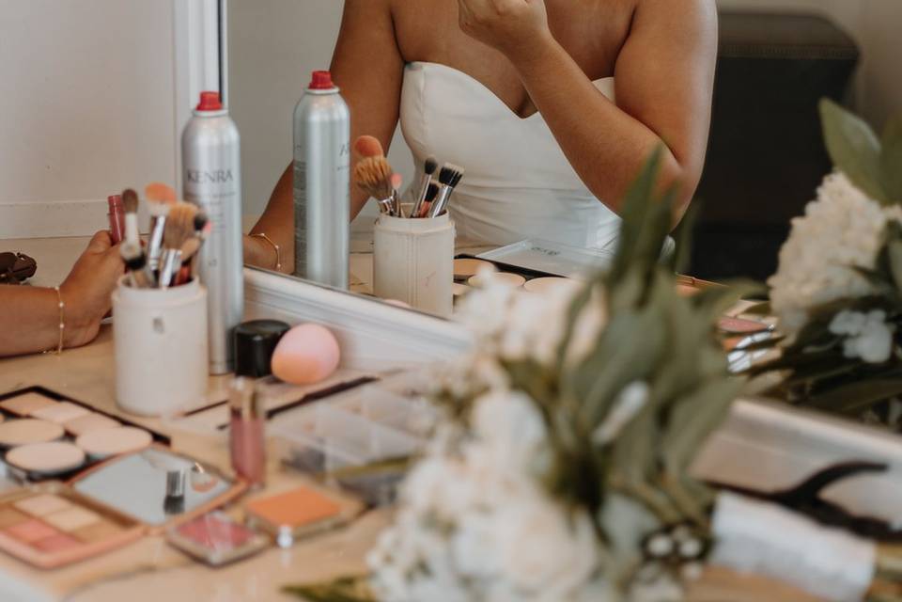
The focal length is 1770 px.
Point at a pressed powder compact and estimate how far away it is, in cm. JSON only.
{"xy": [216, 539], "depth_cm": 121.1}
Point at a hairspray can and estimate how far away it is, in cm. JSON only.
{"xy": [224, 216], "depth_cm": 146.1}
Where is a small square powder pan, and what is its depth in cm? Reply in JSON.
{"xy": [296, 514], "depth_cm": 123.8}
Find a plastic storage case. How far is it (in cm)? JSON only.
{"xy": [357, 437], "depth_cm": 129.7}
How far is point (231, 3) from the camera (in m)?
1.614
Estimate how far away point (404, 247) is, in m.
1.527
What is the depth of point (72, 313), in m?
1.546
